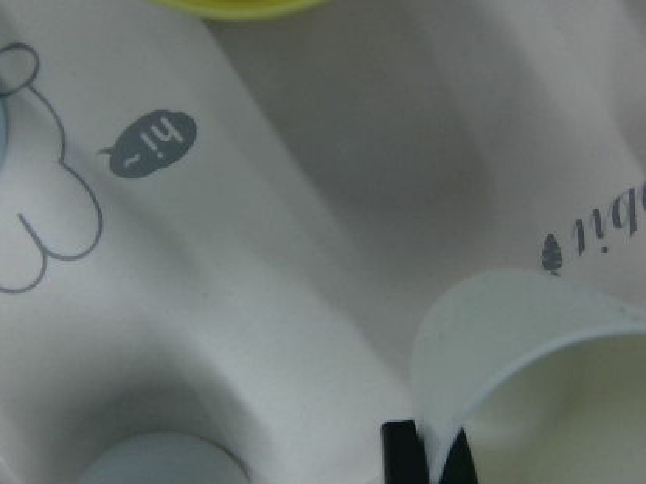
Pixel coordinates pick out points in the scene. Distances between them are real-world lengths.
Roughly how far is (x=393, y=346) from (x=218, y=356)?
0.065m

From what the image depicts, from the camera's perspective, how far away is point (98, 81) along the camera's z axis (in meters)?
0.245

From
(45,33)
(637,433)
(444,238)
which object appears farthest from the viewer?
(444,238)

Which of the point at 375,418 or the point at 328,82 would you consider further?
the point at 375,418

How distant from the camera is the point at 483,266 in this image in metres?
0.266

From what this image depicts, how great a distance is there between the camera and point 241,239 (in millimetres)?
260

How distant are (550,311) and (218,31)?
14.7cm

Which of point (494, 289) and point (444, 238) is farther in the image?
point (444, 238)

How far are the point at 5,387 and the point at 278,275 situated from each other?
10.4 centimetres

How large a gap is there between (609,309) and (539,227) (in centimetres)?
9.9

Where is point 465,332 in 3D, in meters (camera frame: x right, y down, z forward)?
(0.034, 0.021, 0.169)

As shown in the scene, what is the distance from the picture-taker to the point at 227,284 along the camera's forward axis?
0.864ft

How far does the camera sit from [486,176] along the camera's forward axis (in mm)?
260

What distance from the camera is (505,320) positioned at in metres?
0.164

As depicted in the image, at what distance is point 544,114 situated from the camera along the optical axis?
0.256 m

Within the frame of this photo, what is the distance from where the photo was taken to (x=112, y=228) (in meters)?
0.257

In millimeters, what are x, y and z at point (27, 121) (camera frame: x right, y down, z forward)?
(-99, -41, 247)

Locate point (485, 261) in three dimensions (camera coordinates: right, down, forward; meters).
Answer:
(0.061, 0.007, 0.266)

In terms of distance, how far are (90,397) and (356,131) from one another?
136 millimetres

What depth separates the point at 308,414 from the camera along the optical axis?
27.5 cm

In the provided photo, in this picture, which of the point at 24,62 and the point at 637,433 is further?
the point at 24,62

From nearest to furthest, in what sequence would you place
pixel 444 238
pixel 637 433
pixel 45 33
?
pixel 637 433
pixel 45 33
pixel 444 238

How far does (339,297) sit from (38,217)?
0.109m
